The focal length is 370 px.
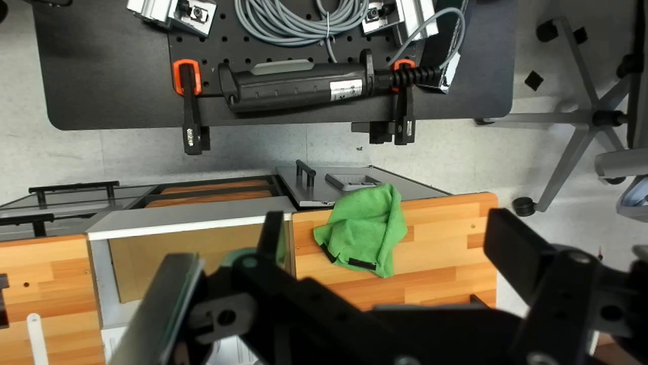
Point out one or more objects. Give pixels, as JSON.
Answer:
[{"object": "grey door", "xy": [318, 192]}]

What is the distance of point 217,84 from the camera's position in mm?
457

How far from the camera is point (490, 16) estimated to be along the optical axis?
0.520 metres

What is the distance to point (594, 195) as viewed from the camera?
1438 millimetres

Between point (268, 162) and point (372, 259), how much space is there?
629 mm

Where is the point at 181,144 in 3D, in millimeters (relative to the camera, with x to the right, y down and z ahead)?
(-435, -120, 1131)

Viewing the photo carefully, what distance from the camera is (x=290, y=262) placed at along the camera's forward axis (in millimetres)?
673

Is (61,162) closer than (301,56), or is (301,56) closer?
(301,56)

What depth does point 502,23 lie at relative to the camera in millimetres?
526

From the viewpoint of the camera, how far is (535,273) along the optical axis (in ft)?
0.391

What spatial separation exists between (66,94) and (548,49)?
1.437 m

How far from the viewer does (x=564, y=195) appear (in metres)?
1.407

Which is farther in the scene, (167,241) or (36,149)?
(36,149)

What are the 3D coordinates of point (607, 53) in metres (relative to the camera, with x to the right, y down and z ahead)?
(1.025, -0.472, 1.348)

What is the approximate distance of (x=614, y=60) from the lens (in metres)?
1.358

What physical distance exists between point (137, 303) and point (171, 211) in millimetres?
183

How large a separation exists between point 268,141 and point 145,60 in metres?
0.731
